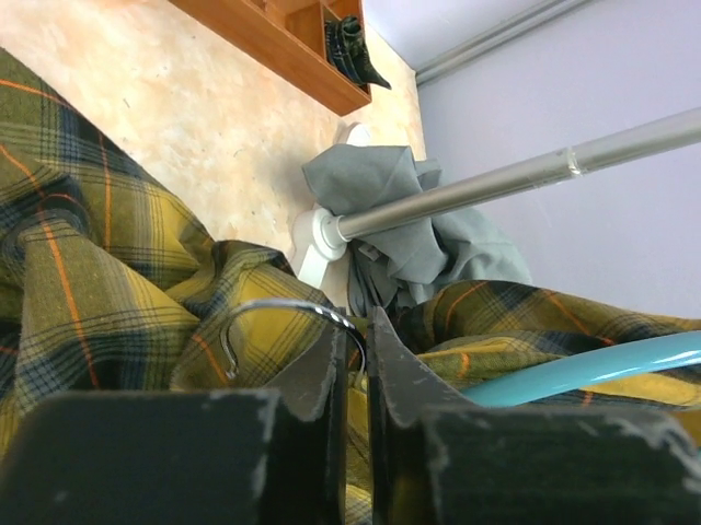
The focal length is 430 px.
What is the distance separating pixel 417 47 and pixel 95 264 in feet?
2.44

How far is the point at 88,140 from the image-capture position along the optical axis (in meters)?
0.27

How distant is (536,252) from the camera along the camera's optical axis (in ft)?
2.17

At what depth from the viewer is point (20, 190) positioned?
0.21 m

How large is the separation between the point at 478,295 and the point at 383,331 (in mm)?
182

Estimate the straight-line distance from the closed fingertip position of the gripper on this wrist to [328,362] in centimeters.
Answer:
5.6

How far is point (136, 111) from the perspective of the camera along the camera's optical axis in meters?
0.32

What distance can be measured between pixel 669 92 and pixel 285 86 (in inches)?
21.33

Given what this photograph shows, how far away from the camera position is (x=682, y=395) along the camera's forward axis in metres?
0.17

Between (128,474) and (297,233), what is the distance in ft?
1.33

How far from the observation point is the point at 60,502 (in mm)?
29

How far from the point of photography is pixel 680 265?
1.803 feet

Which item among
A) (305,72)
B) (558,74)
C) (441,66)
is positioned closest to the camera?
(305,72)

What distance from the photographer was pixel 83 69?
0.971 ft

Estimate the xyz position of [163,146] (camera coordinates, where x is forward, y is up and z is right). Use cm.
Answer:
(33.5, 9.3, -15.2)

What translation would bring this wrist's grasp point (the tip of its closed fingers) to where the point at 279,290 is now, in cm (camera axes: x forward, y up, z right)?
(12.1, 0.2, -4.9)

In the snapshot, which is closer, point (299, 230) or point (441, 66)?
point (299, 230)

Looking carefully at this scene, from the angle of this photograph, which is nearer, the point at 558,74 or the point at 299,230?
the point at 299,230

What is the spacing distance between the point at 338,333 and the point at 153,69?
1.081 ft

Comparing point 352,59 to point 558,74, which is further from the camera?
point 558,74

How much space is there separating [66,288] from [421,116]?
74.3 cm

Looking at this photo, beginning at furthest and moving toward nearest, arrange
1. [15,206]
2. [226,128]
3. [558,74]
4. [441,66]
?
[441,66] → [558,74] → [226,128] → [15,206]

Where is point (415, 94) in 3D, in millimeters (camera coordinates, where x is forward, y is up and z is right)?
(800, 317, 112)

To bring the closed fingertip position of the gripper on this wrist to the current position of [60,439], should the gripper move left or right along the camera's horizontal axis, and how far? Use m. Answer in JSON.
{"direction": "left", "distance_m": 0.023}

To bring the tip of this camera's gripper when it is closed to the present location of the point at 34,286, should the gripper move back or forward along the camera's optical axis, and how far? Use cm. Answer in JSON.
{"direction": "forward", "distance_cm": 3.3}

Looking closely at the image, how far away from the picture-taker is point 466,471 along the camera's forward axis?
0.03 m

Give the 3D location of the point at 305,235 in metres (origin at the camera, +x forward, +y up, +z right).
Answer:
(0.426, 0.027, -0.051)
